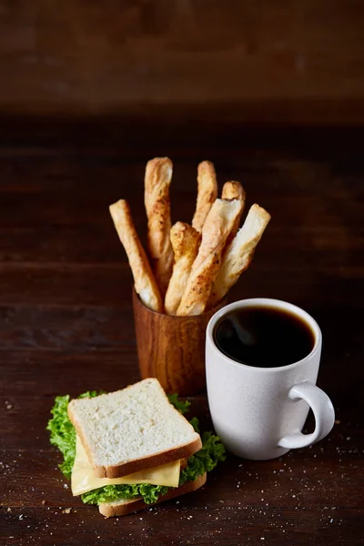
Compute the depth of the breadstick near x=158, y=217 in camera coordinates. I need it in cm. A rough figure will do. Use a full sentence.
The breadstick near x=158, y=217 appears at a camera distance of 102 centimeters.

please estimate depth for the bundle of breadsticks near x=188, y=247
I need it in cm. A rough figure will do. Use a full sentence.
Looking through the camera, the bundle of breadsticks near x=188, y=247 is about 97 centimeters away.

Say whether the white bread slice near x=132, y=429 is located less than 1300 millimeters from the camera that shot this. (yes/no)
Yes.

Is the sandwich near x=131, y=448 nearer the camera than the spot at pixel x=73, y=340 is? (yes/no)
Yes.

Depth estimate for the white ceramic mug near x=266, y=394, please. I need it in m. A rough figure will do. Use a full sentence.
Relative to the camera, the white ceramic mug near x=266, y=394 sits at a depth of 0.93 meters.

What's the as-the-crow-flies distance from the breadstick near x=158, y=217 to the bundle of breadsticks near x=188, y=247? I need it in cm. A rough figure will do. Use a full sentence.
distance from the breadstick near x=158, y=217 to the bundle of breadsticks near x=188, y=247 is roughly 6 centimeters

